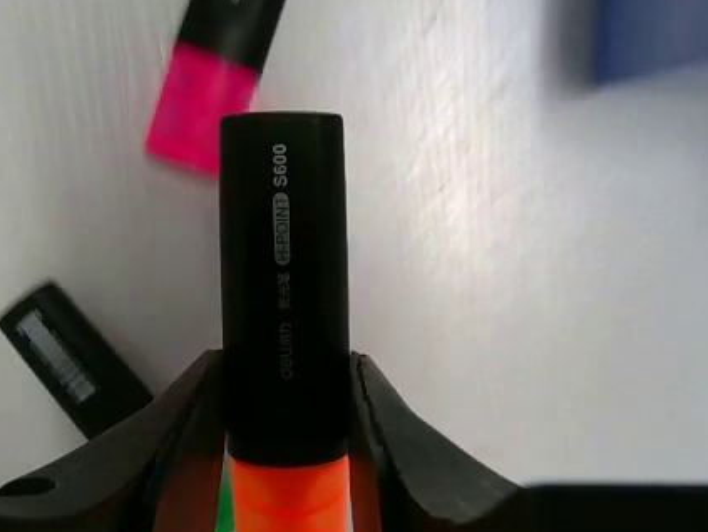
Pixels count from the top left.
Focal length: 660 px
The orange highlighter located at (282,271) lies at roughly 12.5 cm from the camera.
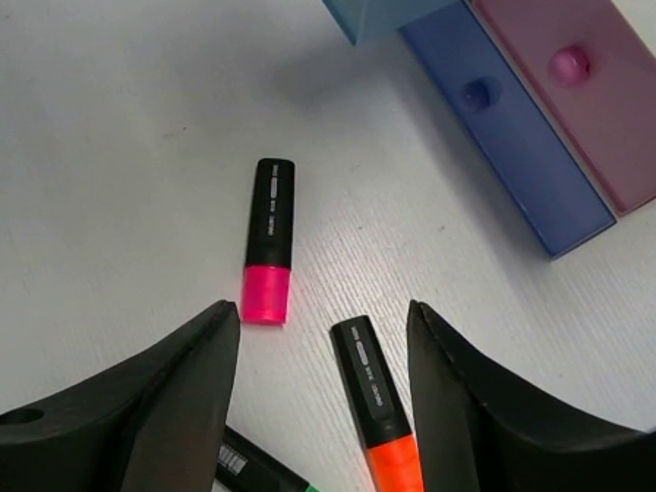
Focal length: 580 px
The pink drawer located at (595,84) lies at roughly 26.9 cm from the camera.
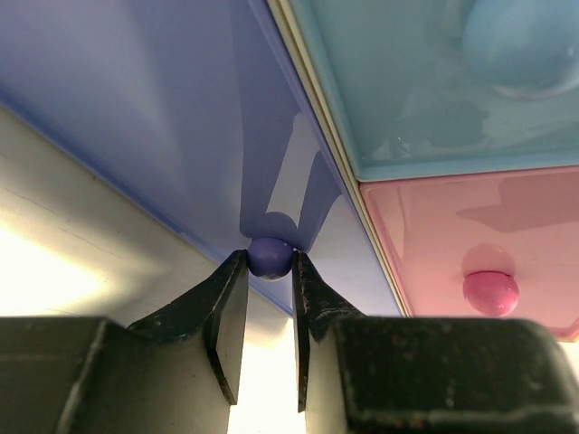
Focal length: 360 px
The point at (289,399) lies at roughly 24.3 cm from the camera.
